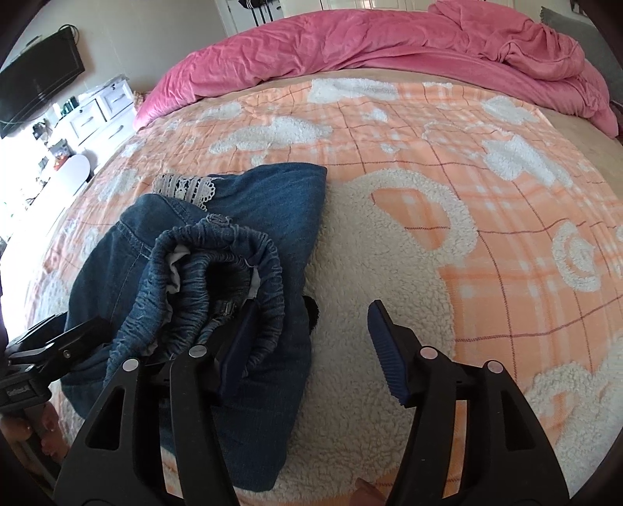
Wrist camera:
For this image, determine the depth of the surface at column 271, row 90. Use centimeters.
40.4
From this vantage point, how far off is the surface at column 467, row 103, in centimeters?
27.1
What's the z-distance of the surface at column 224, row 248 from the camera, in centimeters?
11.2
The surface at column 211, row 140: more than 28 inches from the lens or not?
No
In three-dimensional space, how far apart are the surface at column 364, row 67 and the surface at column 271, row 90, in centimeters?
28.1
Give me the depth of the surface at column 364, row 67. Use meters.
0.485
